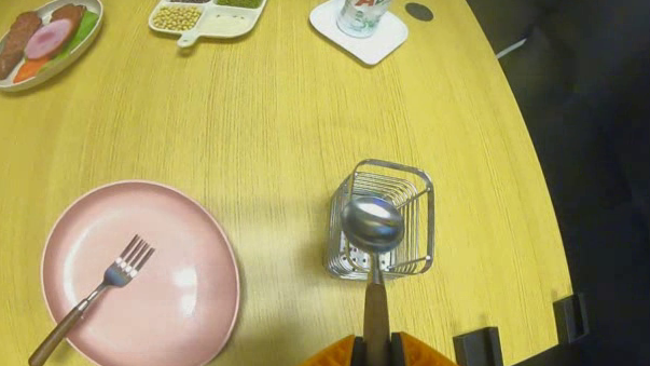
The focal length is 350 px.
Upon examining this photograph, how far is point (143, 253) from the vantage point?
12.14 inches

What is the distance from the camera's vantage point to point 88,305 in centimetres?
26.7

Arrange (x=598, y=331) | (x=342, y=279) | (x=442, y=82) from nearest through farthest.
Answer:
(x=342, y=279)
(x=442, y=82)
(x=598, y=331)

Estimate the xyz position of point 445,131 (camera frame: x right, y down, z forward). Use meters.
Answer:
(0.169, -0.087, 0.477)

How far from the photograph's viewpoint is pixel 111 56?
1.280 feet

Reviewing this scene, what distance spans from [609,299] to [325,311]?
83.5 centimetres

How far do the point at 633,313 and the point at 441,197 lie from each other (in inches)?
29.13

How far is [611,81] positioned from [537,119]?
26.3 centimetres

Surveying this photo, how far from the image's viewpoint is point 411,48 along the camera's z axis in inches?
21.03

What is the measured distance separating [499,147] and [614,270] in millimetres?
575

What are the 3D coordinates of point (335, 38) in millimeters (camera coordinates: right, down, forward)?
(9, -246, 485)

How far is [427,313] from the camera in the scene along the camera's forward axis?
36.1cm

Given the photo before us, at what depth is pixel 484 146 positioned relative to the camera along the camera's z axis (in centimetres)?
48.9

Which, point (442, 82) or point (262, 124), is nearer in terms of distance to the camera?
point (262, 124)

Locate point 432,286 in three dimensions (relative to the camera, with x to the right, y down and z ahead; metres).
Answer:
(0.122, 0.137, 0.377)

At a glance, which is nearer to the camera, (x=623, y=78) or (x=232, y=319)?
(x=232, y=319)

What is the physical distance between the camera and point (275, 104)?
16.65 inches

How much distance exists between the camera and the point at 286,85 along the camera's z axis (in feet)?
1.436

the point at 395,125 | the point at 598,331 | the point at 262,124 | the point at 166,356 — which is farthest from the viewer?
the point at 598,331

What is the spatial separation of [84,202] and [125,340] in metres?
0.156

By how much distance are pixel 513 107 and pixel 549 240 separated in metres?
0.276

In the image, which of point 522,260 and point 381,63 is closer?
point 522,260

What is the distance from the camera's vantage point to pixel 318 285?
348 mm
